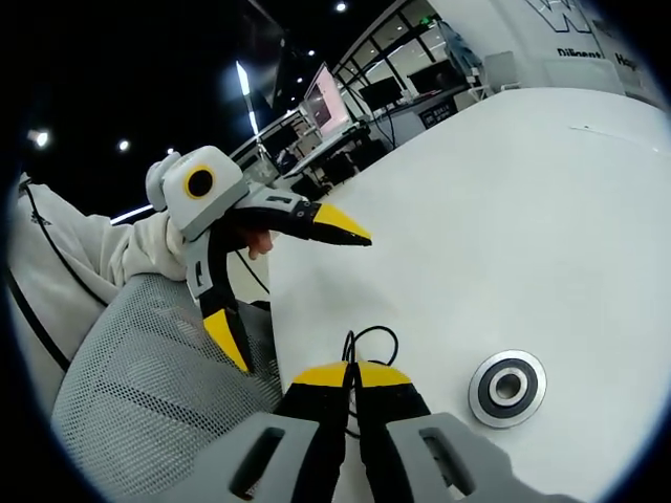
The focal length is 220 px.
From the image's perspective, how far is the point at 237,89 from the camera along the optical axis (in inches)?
100.82

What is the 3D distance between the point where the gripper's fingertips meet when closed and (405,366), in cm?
3.8

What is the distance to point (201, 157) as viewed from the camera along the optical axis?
139 mm

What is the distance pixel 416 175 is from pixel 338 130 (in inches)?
17.72

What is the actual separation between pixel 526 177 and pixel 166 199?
368 mm

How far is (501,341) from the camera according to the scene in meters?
0.104

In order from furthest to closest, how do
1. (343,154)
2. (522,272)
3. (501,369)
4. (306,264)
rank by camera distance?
(343,154), (306,264), (522,272), (501,369)

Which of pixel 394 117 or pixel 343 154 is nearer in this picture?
pixel 394 117

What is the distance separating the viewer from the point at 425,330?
14.5 centimetres

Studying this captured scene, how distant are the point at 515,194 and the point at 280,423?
0.878 ft

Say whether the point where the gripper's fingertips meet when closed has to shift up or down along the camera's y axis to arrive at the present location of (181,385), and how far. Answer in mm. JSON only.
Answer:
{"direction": "down", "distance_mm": 53}

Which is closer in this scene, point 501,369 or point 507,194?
point 501,369

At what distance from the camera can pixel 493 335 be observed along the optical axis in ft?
0.361

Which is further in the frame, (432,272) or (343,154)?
(343,154)

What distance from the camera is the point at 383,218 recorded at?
0.307 m

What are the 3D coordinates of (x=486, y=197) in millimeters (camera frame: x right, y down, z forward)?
(159, -68, 207)

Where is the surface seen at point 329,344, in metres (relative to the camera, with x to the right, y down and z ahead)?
(-0.014, 0.077, 0.188)

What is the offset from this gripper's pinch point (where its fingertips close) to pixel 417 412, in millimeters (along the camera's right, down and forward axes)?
(21, -9, -66)

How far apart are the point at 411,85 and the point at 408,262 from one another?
4205 millimetres

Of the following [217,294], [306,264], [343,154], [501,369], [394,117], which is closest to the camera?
[501,369]

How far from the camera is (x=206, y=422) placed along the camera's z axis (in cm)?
12.1

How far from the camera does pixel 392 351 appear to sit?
14.8 centimetres

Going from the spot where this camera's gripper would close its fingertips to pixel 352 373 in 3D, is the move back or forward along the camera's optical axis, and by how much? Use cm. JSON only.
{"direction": "back", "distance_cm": 2.7}

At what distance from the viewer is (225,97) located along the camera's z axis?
102.20 inches

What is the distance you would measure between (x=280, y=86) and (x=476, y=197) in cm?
78.1

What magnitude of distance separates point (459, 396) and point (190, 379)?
0.219m

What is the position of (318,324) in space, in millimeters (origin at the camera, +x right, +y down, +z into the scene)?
(-27, 67, 216)
